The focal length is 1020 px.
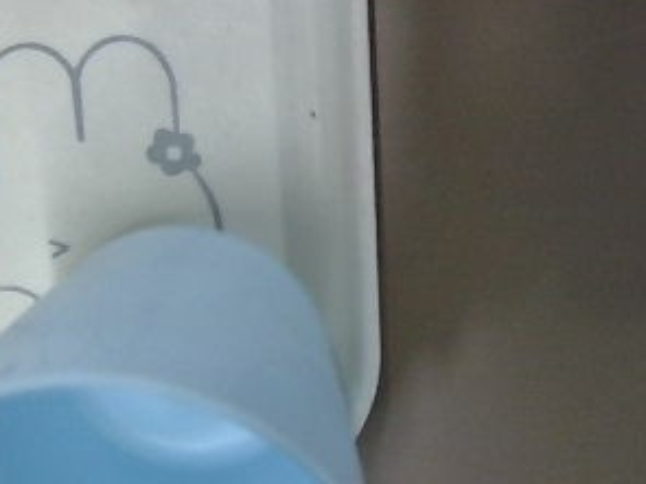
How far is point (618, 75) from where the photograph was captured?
0.668 feet

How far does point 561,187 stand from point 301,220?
54mm

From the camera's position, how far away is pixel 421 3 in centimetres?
20.0

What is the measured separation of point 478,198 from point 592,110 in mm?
29

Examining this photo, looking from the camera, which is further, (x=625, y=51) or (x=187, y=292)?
(x=625, y=51)

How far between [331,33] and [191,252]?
0.051m

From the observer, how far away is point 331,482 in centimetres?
14.2

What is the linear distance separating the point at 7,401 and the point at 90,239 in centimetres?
4.4

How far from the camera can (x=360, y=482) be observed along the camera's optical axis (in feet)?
0.510

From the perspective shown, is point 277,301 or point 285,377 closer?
point 285,377

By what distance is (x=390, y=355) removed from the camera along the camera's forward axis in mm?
219

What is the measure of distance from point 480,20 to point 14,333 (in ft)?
0.351

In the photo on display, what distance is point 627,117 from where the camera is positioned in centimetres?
20.6

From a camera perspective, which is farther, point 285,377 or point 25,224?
point 25,224

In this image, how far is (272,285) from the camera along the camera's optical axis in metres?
0.194

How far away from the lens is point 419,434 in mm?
224

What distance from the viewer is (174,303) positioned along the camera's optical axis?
16.5cm

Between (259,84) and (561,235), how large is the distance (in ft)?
0.229

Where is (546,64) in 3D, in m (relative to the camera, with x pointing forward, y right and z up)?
(0.203, 0.045, 0.036)

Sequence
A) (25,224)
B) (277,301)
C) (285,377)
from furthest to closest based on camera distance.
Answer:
(25,224) → (277,301) → (285,377)

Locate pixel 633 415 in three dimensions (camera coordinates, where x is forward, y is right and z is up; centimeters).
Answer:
(22.2, 6.7, -3.7)

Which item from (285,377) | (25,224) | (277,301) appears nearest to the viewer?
(285,377)

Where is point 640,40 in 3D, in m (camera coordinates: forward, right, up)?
(0.202, 0.063, 0.040)
